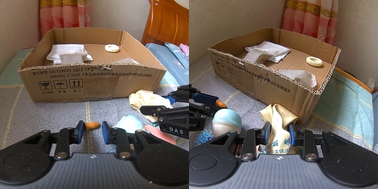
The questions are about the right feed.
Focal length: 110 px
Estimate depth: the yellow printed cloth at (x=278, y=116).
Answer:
13.2 centimetres
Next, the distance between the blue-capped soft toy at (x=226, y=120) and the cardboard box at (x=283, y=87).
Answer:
8.7 centimetres
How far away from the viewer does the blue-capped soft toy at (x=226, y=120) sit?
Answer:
12.2 centimetres
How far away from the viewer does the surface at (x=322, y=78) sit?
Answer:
24.8 centimetres
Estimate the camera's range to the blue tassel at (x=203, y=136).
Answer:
13.4 centimetres
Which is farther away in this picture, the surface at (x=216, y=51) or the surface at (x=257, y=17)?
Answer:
the surface at (x=257, y=17)
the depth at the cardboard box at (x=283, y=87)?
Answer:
14.0 centimetres
